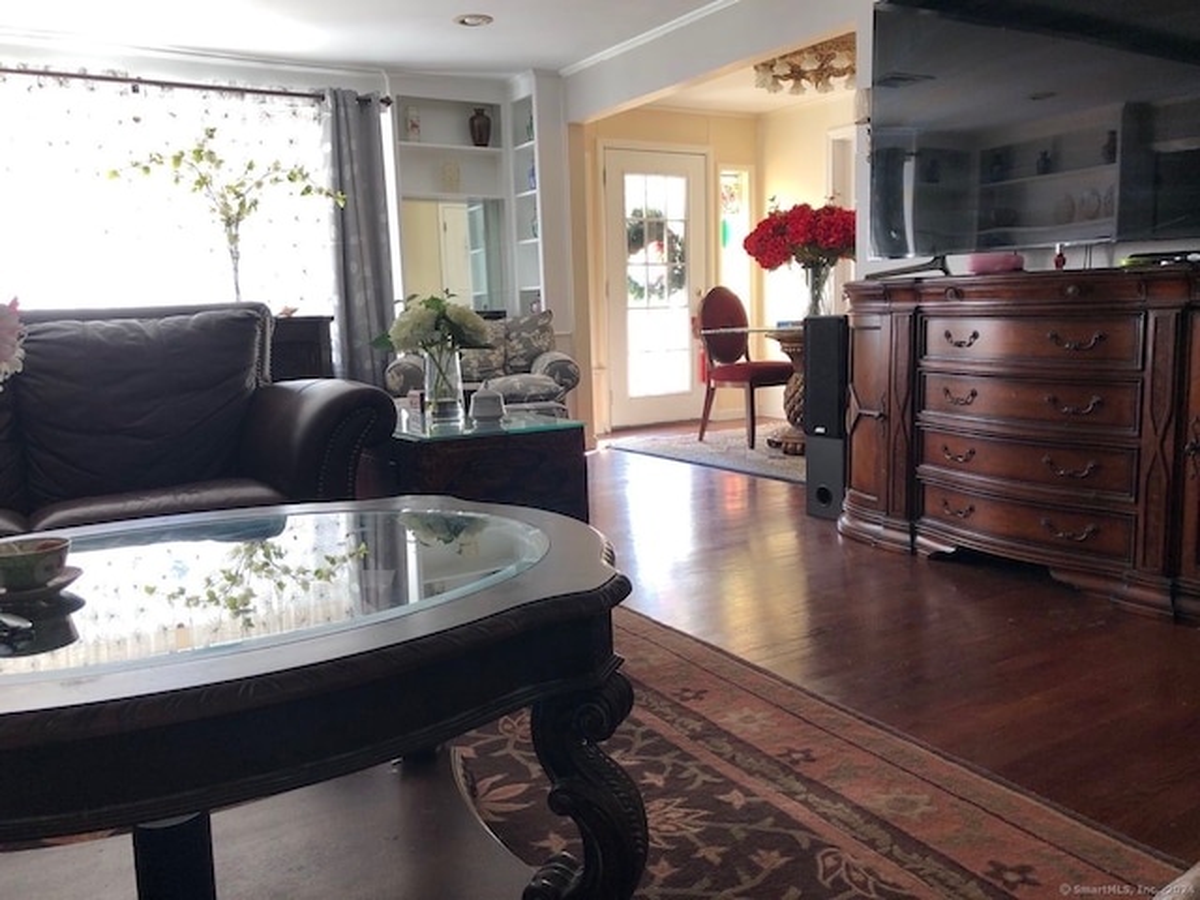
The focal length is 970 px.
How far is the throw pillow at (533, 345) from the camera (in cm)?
565.6
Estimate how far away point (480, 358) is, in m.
5.539
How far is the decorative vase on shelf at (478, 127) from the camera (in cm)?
613.3
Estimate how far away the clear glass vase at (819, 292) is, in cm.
487.9
